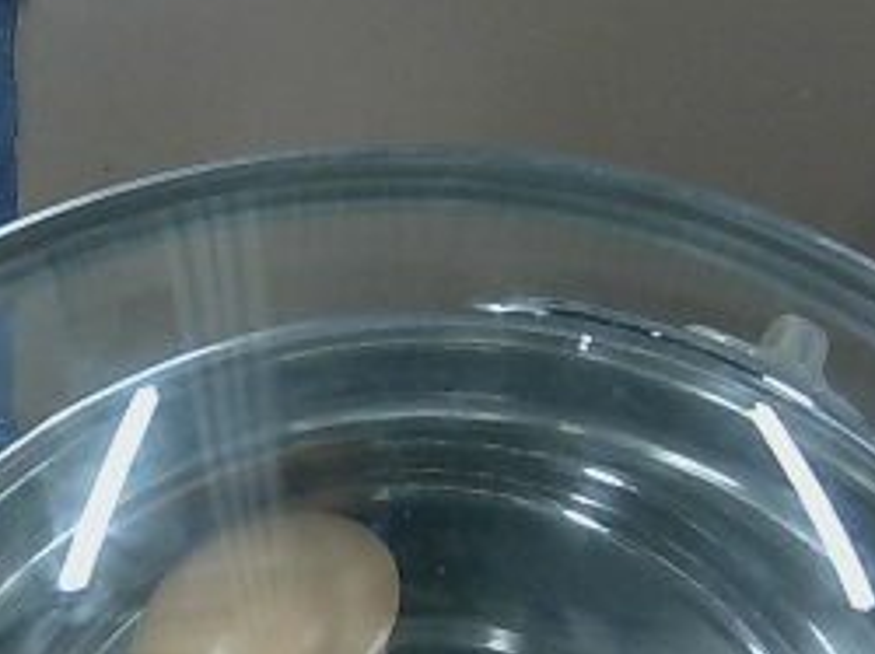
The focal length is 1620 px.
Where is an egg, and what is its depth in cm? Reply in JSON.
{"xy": [271, 620], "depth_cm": 28.9}
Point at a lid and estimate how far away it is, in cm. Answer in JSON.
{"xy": [250, 554], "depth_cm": 27.8}
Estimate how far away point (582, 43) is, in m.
0.40
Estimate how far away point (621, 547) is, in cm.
26.9
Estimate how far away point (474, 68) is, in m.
0.40
